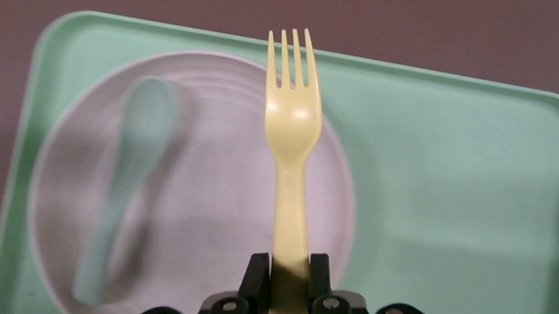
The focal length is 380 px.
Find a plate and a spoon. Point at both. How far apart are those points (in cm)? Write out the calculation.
Plate: at (200, 215), depth ≈ 24.9 cm
Spoon: at (150, 105), depth ≈ 24.0 cm
Difference across the image ≈ 7.7 cm
Depth difference = 24.9 − 24.0 = 0.9 cm
Distance = √(difference across the image² + depth difference²) = √(7.7² + 0.9²) = 7.8 cm
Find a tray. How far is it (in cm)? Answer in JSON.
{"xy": [471, 169], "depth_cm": 26.0}
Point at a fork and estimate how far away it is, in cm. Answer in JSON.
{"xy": [294, 112], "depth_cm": 15.8}
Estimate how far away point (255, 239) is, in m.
0.249
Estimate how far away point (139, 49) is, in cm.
25.9
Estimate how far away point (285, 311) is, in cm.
14.2
